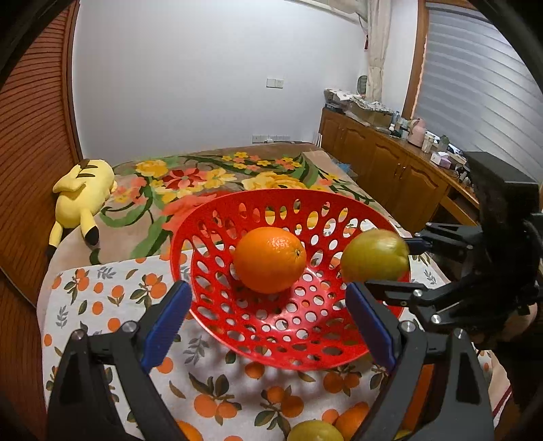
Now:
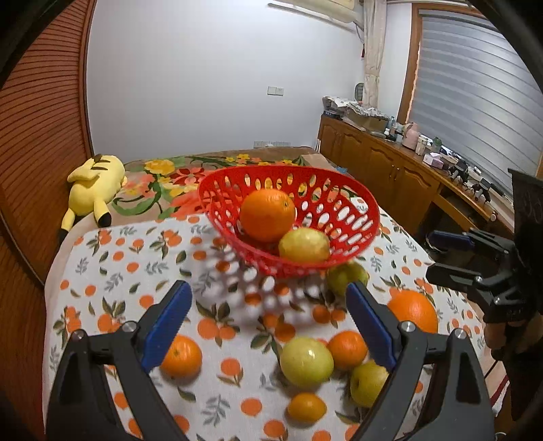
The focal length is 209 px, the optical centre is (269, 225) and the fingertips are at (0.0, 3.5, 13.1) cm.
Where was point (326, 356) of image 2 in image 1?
[338, 437]
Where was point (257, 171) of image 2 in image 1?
[256, 198]
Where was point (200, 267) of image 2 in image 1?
[190, 329]
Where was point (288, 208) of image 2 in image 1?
[299, 258]
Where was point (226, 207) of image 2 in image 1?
[216, 253]
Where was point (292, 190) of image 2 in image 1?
[299, 221]
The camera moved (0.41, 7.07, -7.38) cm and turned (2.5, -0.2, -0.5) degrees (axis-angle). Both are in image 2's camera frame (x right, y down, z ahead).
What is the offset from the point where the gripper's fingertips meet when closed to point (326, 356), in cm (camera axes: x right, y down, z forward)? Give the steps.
In image 1: (338, 437)
Lens distortion: too large to triangulate
Depth by eye: about 16.0 cm
Right of the camera: about 5.3 cm
Down from the camera: about 12.1 cm
Offset = (right, down, depth) - fingertips = (5.3, 12.1, 16.0) - (0.0, 3.5, 13.1) = (5.3, 8.6, 2.9) cm
Between the fingers? no
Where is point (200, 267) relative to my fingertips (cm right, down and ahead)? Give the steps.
In image 1: (190, 329)
Lens distortion: too large to triangulate
Depth by eye: about 27.9 cm
Right of the camera: about -9.7 cm
Down from the camera: about 5.9 cm
Offset = (right, down, depth) - fingertips = (-9.7, 5.9, 27.9) - (0.0, 3.5, 13.1) = (-9.7, 2.4, 14.8) cm
Between the fingers? no
